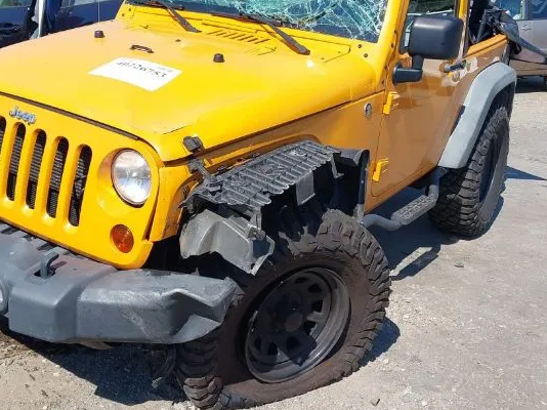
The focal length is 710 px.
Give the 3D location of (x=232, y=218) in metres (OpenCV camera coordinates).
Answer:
(-0.15, 0.05, 2.59)

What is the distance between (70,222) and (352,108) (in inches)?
57.8

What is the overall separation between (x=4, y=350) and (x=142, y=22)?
6.73ft

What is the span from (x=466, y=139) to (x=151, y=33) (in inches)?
85.2

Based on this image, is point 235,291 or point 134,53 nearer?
point 235,291

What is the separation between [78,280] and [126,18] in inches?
90.4

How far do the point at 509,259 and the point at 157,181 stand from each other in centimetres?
352

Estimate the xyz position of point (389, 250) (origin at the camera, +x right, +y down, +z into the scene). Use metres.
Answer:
(0.84, 0.33, 5.25)

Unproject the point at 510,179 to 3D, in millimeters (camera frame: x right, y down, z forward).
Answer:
(2391, -260, 7332)

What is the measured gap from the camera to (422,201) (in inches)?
180

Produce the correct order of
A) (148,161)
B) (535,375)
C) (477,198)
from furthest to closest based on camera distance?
(477,198), (535,375), (148,161)

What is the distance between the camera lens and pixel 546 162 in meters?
8.09

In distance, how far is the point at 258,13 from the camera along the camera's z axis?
3873 millimetres

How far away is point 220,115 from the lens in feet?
9.21

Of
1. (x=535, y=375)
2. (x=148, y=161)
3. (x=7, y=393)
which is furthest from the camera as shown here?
(x=535, y=375)

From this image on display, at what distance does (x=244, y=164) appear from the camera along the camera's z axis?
9.35 ft

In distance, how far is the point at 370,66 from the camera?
11.7 feet

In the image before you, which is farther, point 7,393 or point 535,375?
point 535,375

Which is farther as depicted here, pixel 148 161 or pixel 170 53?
pixel 170 53

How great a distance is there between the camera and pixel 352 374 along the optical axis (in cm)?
368

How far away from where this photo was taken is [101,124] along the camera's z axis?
2697 millimetres

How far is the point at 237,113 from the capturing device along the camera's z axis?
2.86m

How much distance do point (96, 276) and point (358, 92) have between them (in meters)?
1.59
